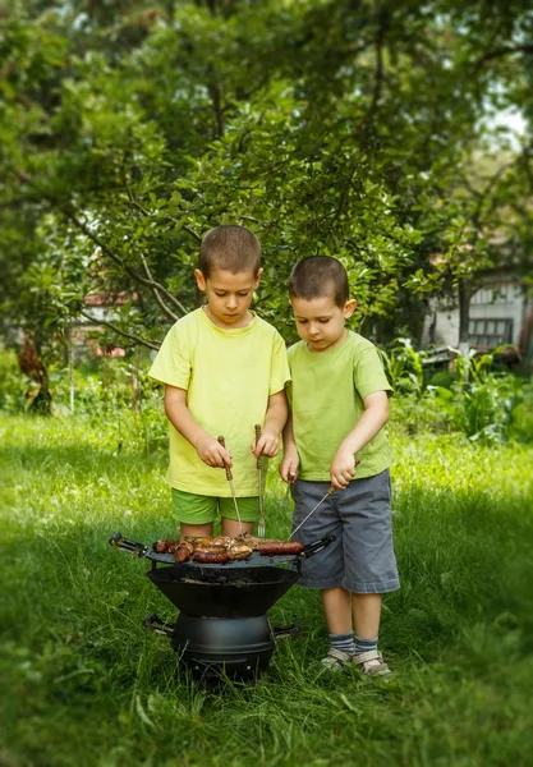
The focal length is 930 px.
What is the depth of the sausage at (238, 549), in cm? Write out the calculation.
Edges: (226, 551), (252, 551)
Physical span: about 7.0 cm
Span in pixels = 252 - 226 = 26 px
Distance = focal length * physical span / span in pixels = 930 * 7.0 / 26 = 250.4 cm
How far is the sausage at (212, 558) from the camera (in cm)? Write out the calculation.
Edges: (192, 557), (229, 557)
Physical span: about 10.0 cm
Span in pixels = 229 - 192 = 37 px
Distance = focal length * physical span / span in pixels = 930 * 10.0 / 37 = 251.4 cm
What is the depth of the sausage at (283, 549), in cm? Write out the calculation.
Edges: (257, 548), (303, 548)
Physical span: about 12.7 cm
Span in pixels = 303 - 257 = 46 px
Distance = focal length * physical span / span in pixels = 930 * 12.7 / 46 = 256.8 cm
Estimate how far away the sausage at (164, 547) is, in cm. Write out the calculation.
Edges: (152, 546), (176, 543)
Physical span: about 6.8 cm
Span in pixels = sqrt((176 - 152)^2 + (546 - 543)^2) = 24 px
Distance = focal length * physical span / span in pixels = 930 * 6.8 / 24 = 263.5 cm
